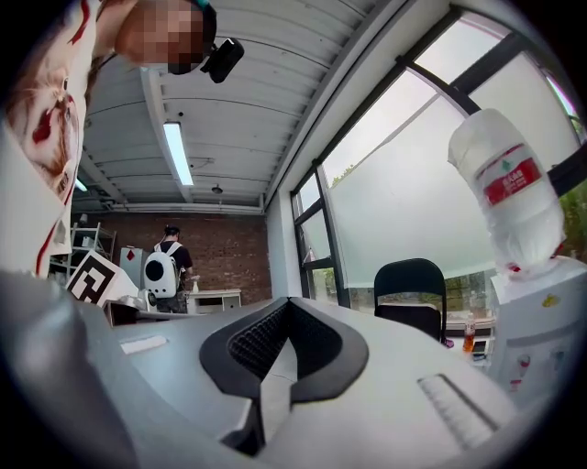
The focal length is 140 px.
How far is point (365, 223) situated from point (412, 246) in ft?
1.611

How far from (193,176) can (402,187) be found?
118.21 inches

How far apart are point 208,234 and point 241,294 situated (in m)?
1.487

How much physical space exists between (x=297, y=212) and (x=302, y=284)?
50.24 inches

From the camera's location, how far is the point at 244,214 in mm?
3216

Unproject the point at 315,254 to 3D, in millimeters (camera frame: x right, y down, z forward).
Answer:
(350, 340, 2077)

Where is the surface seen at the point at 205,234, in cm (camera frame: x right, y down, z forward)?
(-189.4, 4.8, 274.6)

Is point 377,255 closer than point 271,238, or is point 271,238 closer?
point 377,255

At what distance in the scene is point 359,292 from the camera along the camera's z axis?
4.285 feet

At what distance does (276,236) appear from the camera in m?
2.631

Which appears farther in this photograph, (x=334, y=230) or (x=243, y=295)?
(x=243, y=295)

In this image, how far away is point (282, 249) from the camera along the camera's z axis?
7.751ft

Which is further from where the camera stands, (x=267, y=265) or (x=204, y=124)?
(x=267, y=265)

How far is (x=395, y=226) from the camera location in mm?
968

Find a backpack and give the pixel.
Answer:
[164,266]

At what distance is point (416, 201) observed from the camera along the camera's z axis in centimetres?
80.2

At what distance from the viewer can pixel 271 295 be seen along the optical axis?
290.3cm

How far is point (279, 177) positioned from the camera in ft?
7.703
